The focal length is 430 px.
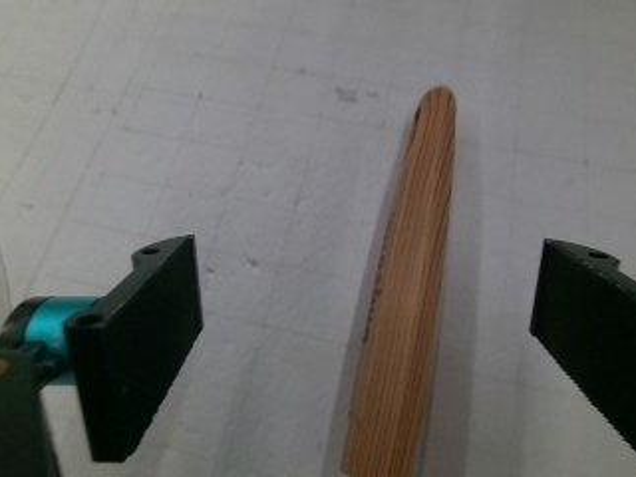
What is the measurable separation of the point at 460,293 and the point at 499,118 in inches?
2.75

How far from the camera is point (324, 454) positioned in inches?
4.59

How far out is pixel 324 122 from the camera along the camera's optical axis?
159 millimetres

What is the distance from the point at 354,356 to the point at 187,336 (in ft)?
0.168

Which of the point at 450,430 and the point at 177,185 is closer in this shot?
the point at 450,430

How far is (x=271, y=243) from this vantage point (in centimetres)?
14.1

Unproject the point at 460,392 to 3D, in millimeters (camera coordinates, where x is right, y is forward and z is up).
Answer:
(40, 121, -44)

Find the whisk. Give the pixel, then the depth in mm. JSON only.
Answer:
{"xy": [404, 289], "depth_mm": 113}

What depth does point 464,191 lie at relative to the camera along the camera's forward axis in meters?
0.146

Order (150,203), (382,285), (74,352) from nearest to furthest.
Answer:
(74,352), (382,285), (150,203)

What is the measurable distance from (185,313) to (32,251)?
8.2 centimetres

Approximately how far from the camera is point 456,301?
0.432 ft

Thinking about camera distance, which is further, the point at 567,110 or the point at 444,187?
the point at 567,110

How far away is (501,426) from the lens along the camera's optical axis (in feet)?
0.386

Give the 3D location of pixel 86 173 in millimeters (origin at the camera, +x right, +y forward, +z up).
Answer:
(-83, 155, 23)

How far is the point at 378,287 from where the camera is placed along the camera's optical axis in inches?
4.65

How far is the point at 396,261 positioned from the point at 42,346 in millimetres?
82

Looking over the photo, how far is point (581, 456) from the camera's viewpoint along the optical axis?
0.374 feet
